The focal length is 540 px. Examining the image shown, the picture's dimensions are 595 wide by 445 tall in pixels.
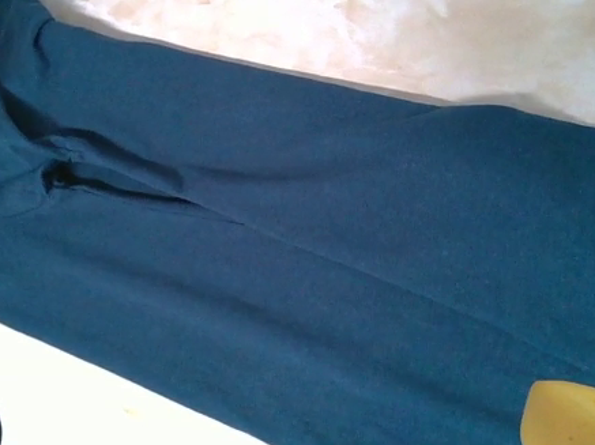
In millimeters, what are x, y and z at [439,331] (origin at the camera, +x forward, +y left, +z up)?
(262, -67, -52)

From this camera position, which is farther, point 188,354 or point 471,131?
point 188,354

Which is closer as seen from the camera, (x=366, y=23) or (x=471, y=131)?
(x=471, y=131)

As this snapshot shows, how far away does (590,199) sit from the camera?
24.9 centimetres

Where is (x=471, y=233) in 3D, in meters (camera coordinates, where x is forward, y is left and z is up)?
(0.264, -0.083, -0.005)

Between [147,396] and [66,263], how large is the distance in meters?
0.11

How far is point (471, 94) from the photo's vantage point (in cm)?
27.6

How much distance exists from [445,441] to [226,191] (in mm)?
173

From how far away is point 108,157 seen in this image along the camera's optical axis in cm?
34.0

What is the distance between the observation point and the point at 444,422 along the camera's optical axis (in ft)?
0.84

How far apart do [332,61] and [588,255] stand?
0.535ft

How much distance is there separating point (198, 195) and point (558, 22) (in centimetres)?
21.1

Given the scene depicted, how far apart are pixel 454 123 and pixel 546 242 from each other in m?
0.07

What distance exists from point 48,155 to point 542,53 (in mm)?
301

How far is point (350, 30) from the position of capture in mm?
304

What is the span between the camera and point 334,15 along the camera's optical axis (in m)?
0.31

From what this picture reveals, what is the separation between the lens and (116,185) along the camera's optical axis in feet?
1.14

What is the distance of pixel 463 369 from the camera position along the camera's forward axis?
0.26 meters

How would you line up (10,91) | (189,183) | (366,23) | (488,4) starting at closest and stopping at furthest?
(488,4), (366,23), (189,183), (10,91)

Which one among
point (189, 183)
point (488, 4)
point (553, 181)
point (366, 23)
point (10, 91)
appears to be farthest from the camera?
point (10, 91)

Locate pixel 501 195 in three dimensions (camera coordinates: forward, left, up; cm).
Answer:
(26.2, -9.7, 1.3)

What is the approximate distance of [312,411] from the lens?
11.00 inches
